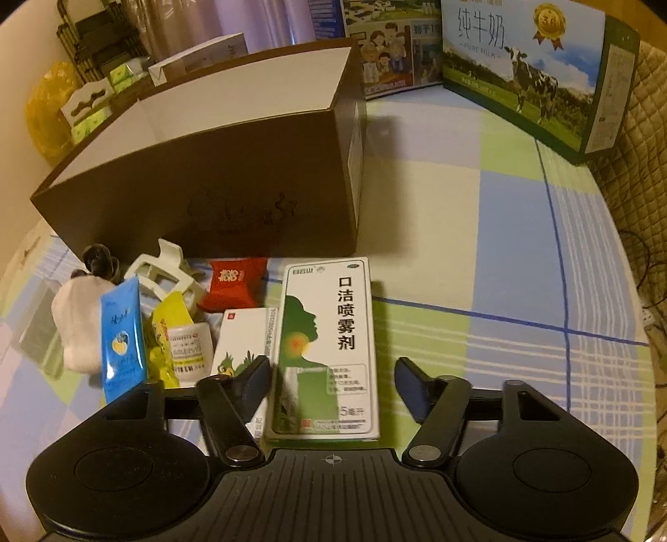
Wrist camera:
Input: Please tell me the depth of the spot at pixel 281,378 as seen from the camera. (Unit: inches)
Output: 6.4 inches.
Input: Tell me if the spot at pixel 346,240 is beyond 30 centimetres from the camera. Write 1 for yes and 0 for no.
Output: 0
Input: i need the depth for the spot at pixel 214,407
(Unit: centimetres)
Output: 7.6 centimetres.
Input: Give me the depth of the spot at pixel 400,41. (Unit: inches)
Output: 14.0 inches.
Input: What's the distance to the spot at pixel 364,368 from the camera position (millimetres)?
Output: 159 millimetres.
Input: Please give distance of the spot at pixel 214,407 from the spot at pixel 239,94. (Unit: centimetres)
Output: 42.1 centimetres.
